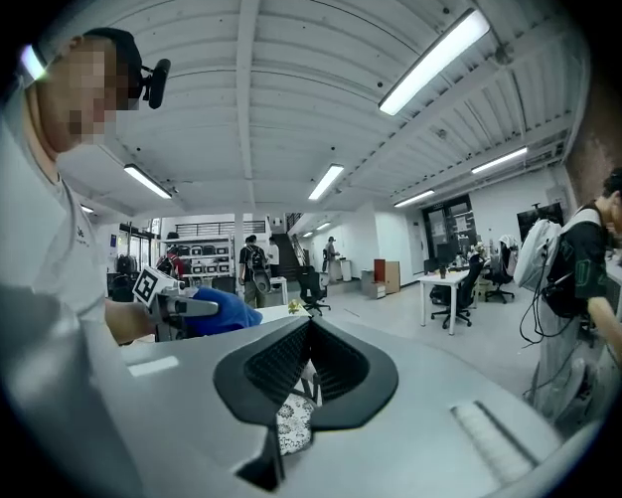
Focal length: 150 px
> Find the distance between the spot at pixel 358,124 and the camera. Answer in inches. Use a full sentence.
The camera sees the spot at pixel 358,124 at a depth of 62.2 in.
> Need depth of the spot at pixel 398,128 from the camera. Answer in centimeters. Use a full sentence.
Seen from the camera, the spot at pixel 398,128 lies at a depth of 157.6 cm.
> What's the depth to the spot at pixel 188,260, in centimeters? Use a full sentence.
The spot at pixel 188,260 lies at roughly 309.5 cm from the camera.
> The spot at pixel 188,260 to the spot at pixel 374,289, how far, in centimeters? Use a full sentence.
A string stretched from the spot at pixel 188,260 to the spot at pixel 374,289 would measure 472.1 cm.
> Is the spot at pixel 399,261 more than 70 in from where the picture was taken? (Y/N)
Y
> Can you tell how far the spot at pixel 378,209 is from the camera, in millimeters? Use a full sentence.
The spot at pixel 378,209 lies at roughly 4148 mm from the camera.
